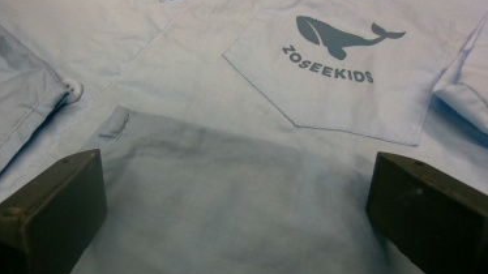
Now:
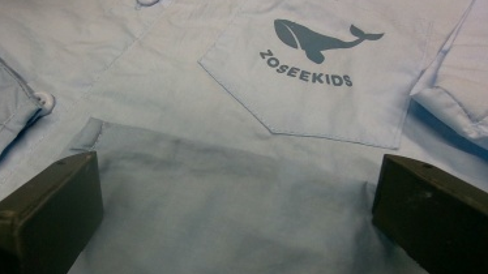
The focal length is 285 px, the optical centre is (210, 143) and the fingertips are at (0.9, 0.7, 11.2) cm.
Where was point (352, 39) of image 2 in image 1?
[374, 37]
